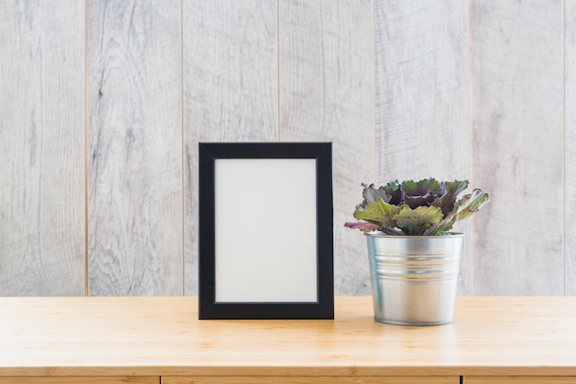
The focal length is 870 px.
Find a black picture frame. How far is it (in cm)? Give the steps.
Location: (250, 239)
Endpoints: (263, 144), (267, 317)
Span in the image = √((267 − 263)² + (317 − 144)²) = 173 px
Real span ≈ 21.2 cm
Distance from the camera = focal length × real span ÷ span in the image = 870 × 21.2 ÷ 173 = 106.6 cm
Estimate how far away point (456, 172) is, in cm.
137.0
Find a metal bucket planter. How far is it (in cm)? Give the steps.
Location: (414, 277)
Endpoints: (402, 324), (424, 236)
Span in the image = √((424 − 402)² + (324 − 236)²) = 91 px
Real span ≈ 10.6 cm
Distance from the camera = focal length × real span ÷ span in the image = 870 × 10.6 ÷ 91 = 101.3 cm
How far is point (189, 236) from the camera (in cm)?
136.4
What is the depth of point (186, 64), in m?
1.359
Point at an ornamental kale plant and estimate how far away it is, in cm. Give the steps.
Location: (416, 207)
Endpoints: (346, 224), (488, 200)
Span in the image = √((488 − 346)² + (224 − 200)²) = 144 px
Real span ≈ 16.7 cm
Distance from the camera = focal length × real span ÷ span in the image = 870 × 16.7 ÷ 144 = 100.9 cm
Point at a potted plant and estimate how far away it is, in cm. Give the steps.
Location: (415, 246)
Endpoints: (408, 323), (422, 180)
Span in the image = √((422 − 408)² + (323 − 180)²) = 144 px
Real span ≈ 16.8 cm
Distance from the camera = focal length × real span ÷ span in the image = 870 × 16.8 ÷ 144 = 101.5 cm
